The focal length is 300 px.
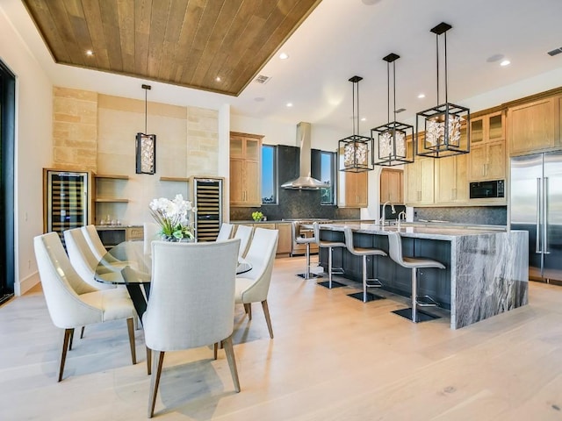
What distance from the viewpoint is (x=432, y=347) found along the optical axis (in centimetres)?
241

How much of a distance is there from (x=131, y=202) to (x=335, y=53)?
4.53 meters

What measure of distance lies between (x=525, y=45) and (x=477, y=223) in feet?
11.0

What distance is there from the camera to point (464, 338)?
102 inches

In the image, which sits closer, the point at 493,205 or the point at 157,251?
the point at 157,251

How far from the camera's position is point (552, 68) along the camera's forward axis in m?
4.61

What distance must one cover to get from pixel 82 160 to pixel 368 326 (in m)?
5.45

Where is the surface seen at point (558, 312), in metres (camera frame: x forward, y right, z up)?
(3.22, 3.03, -1.12)

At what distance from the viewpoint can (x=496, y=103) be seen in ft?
17.9

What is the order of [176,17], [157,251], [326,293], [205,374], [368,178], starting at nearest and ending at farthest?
1. [157,251]
2. [205,374]
3. [176,17]
4. [326,293]
5. [368,178]

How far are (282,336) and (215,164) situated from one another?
4.51m

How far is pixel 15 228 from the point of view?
149 inches

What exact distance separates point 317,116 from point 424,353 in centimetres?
571

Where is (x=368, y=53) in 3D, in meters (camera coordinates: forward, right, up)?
(4.05, 1.20, 2.16)

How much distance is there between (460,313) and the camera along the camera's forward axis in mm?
2820

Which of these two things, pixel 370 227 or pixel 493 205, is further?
pixel 493 205

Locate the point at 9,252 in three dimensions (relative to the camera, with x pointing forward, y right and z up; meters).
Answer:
(3.79, -3.48, -0.53)

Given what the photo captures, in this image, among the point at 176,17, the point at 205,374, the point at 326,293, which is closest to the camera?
the point at 205,374

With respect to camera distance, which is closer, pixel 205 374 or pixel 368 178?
pixel 205 374

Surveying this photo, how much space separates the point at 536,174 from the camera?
178 inches

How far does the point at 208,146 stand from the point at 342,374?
535 centimetres

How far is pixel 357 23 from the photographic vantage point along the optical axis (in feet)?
11.1

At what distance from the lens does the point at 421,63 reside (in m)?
4.34
